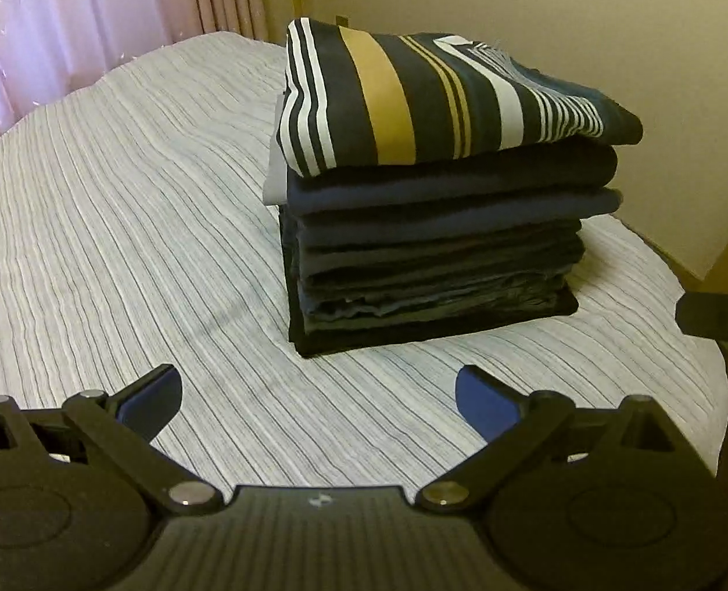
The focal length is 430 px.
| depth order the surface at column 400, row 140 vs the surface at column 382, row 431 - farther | the surface at column 382, row 431 |
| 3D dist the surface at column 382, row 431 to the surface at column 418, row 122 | 27.1 centimeters |
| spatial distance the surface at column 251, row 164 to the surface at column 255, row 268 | 22.3 centimeters |
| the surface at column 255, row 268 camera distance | 51.3 centimeters |
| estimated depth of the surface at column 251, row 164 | 64.5 centimeters |
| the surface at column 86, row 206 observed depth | 58.9 centimeters |
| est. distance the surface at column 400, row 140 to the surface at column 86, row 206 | 56.7 centimeters |
